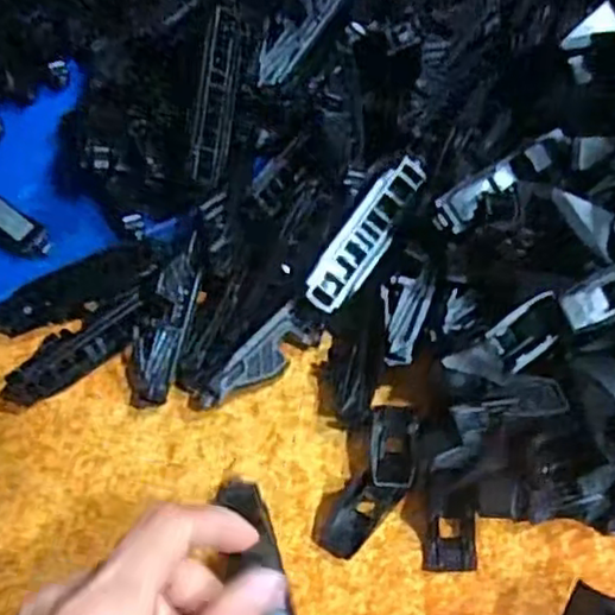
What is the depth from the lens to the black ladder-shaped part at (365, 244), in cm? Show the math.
Opposite edges: (420, 159), (314, 307)
Real span across the line of sight ~ 7.8 cm
Span in pixels = sqrt((420 - 314)**2 + (307 - 159)**2) = 182 px
Focal length ~ 810 px
Depth = focal length * real span / span in pixels = 810 * 7.8 / 182 = 34.7 cm
